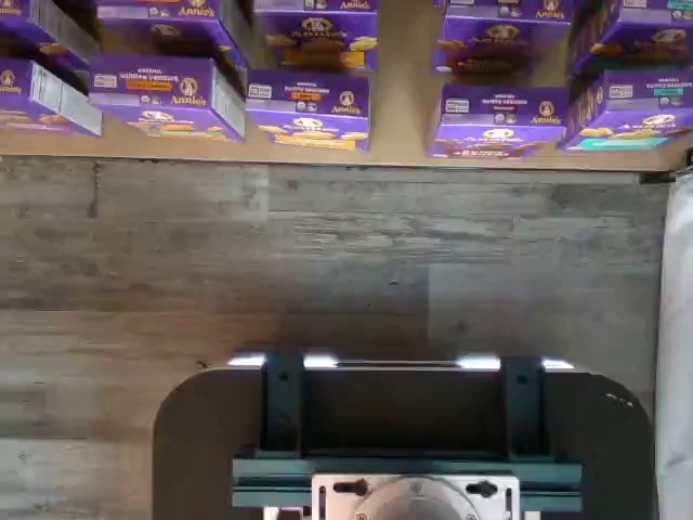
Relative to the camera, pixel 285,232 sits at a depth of 1.011 m.
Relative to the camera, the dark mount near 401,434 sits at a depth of 0.673 m.
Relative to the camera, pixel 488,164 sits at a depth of 0.941 m.
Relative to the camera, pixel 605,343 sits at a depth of 0.994 m.
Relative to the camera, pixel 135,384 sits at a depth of 1.024 m.
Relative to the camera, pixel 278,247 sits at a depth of 1.012 m.
